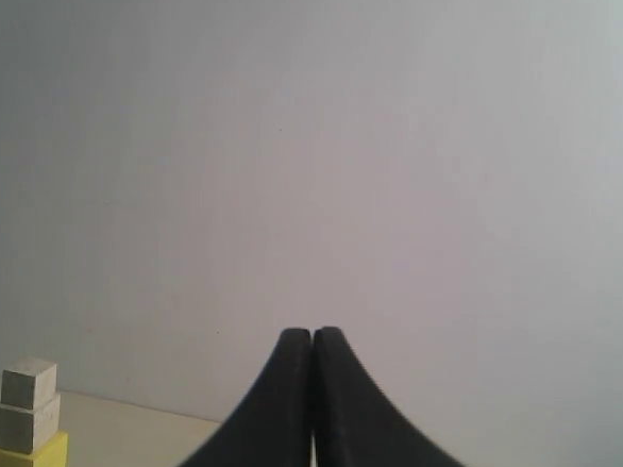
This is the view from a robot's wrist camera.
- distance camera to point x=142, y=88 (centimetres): 88.7
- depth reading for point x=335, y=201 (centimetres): 87.7
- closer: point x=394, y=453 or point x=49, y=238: point x=394, y=453
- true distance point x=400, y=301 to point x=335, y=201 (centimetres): 20.1
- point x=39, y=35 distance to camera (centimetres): 89.4
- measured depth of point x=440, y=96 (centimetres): 83.1
